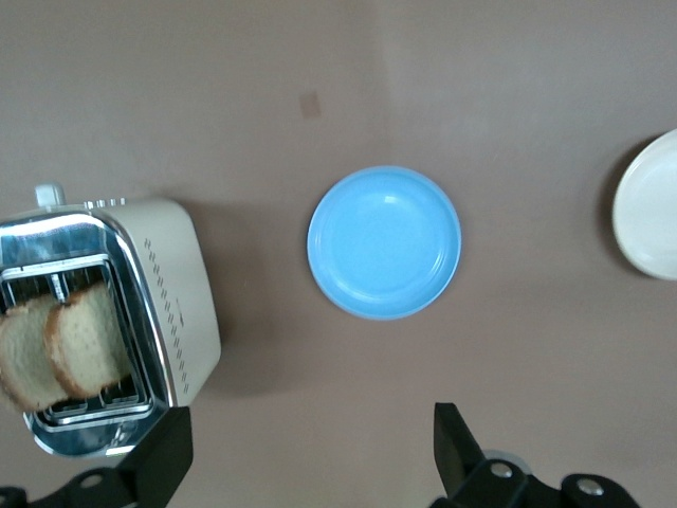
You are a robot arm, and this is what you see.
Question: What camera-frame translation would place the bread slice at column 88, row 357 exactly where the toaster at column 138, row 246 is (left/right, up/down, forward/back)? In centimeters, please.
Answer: right by 3.9 cm, then up by 10.2 cm, then forward by 1.5 cm

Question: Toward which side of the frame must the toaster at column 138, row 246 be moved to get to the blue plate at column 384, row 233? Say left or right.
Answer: right

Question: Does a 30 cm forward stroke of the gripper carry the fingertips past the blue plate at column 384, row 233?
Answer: no

